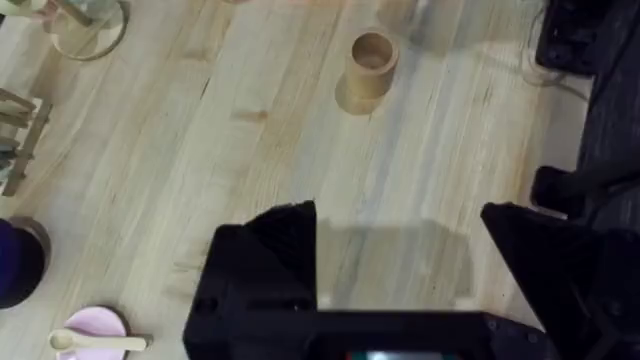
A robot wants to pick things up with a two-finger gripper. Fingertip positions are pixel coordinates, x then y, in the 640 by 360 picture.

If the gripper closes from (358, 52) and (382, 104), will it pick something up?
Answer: No

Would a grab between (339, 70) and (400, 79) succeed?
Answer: Yes

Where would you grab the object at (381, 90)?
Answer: [[338, 60], [405, 67]]

